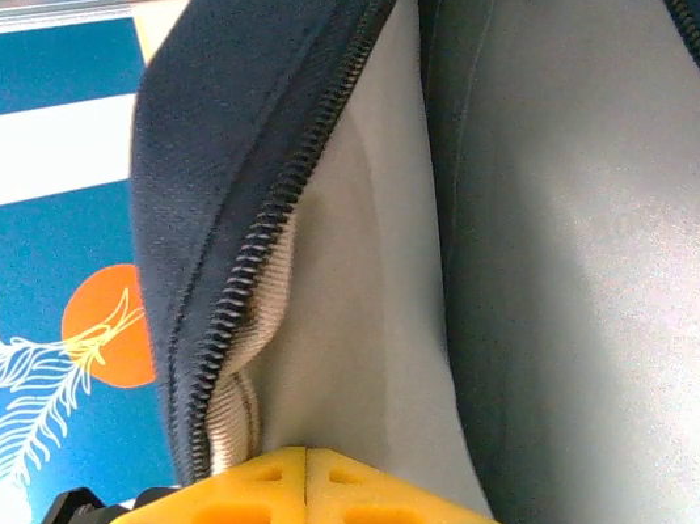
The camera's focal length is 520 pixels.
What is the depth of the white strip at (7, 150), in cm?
64.7
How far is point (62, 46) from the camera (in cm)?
65.3
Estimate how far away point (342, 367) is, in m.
0.10
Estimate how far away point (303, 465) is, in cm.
8.2
